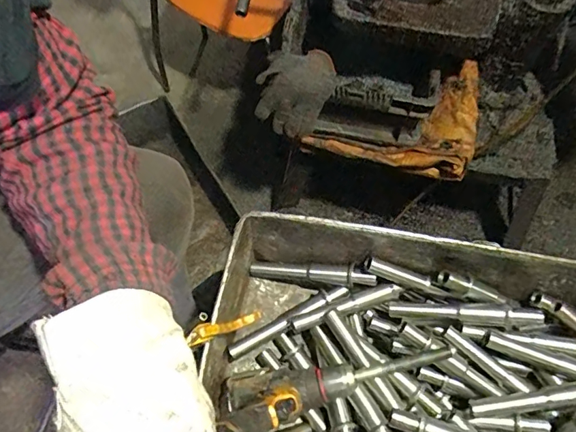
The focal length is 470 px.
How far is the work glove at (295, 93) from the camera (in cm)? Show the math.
Opposite edges: (291, 52), (291, 138)
Physical span ≈ 15.9 cm
Apparent span = 138 − 52 = 86 px
Depth = focal length × physical span / apparent span = 470 × 15.9 / 86 = 86.9 cm
